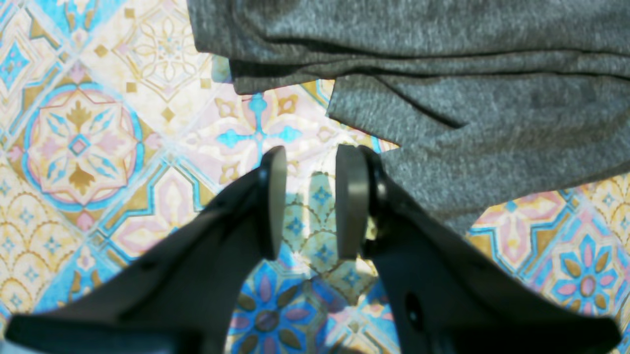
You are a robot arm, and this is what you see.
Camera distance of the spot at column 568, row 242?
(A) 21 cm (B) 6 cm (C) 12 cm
A
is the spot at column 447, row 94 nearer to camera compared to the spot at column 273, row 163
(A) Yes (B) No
B
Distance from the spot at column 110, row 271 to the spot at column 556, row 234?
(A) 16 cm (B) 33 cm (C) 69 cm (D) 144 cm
B
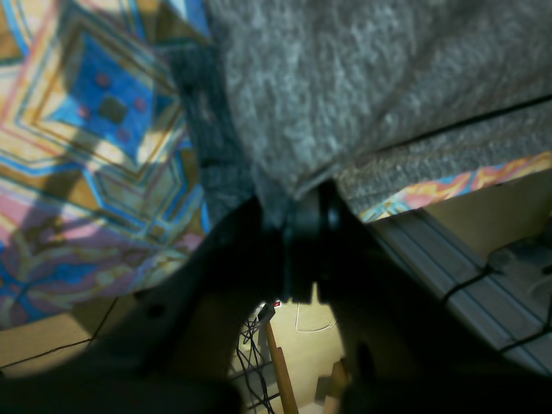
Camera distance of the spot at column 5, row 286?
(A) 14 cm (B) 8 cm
A
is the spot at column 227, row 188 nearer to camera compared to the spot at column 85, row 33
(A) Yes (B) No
B
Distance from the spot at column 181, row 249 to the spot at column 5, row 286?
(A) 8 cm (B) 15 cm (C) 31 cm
A
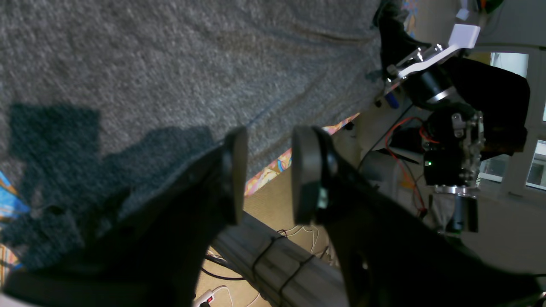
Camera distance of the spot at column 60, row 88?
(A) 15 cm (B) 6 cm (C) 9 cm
A
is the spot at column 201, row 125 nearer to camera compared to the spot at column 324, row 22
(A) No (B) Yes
B
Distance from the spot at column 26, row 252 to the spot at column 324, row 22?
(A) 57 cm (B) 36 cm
B
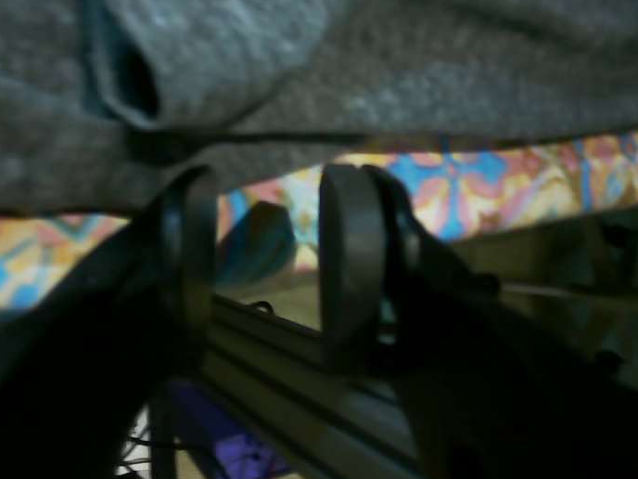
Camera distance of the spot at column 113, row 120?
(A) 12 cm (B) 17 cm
A
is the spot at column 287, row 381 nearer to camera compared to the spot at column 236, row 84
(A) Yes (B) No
B
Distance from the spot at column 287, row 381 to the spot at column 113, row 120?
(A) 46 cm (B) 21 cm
B
